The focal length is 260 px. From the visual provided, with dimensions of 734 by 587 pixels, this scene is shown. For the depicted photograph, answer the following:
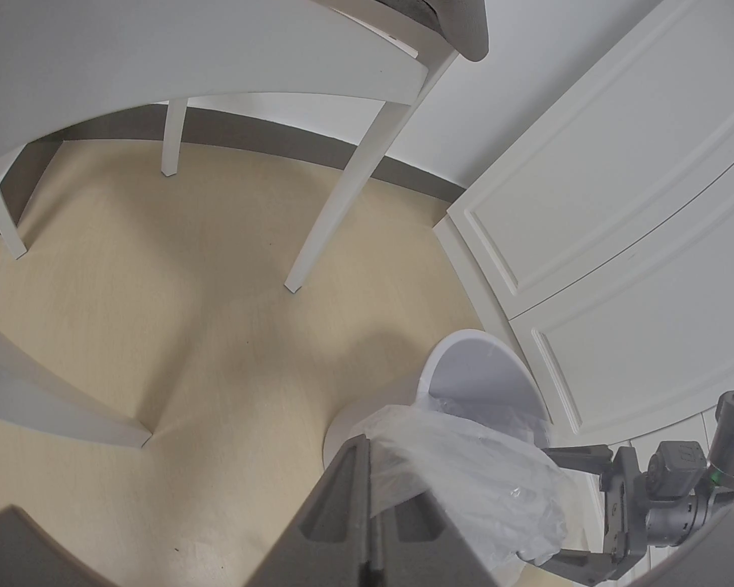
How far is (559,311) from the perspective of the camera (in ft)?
1.775

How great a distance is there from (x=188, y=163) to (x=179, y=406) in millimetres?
506

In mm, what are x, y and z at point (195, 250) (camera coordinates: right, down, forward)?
(-295, -77, 397)

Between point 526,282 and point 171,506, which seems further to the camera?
point 526,282

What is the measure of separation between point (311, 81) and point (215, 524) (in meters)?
0.424

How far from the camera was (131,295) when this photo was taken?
0.994 feet

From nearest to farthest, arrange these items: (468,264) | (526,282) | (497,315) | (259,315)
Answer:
(259,315), (526,282), (497,315), (468,264)

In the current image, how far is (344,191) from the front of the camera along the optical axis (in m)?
0.304

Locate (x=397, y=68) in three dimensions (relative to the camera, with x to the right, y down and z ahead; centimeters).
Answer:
(2.0, -15.3, 14.4)

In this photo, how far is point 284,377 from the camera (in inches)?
14.66

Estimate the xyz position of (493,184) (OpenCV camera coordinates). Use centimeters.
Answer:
(36.0, -31.5, 67.1)

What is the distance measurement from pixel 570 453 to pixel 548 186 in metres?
0.618

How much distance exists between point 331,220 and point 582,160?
617 millimetres

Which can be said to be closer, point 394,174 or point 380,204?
point 380,204

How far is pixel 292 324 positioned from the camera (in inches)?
16.77

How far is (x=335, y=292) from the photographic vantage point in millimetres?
511

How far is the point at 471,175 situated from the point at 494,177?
36.7cm

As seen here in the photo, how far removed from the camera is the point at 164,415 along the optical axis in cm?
25.8

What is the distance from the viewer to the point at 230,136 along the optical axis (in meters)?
0.543

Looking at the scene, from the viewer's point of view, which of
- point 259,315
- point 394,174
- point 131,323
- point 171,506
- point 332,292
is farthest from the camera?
point 394,174

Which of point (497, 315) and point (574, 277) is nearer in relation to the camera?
point (574, 277)

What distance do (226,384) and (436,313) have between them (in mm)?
499

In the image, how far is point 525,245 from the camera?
2.007 feet
